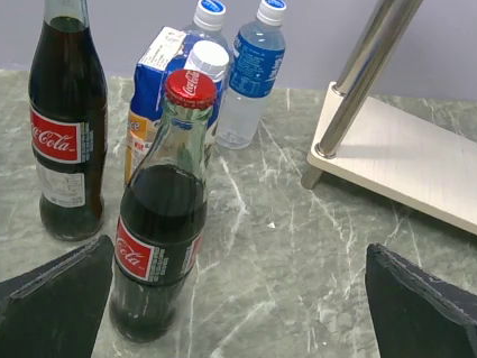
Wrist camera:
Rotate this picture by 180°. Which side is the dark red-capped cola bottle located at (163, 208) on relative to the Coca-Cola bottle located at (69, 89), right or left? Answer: Left
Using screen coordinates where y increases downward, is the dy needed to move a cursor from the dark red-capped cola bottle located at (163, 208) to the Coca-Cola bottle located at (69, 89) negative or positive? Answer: Negative
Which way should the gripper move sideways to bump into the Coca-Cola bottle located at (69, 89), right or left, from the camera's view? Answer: Left
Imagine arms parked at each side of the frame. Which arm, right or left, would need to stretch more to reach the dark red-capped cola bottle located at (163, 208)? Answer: Right
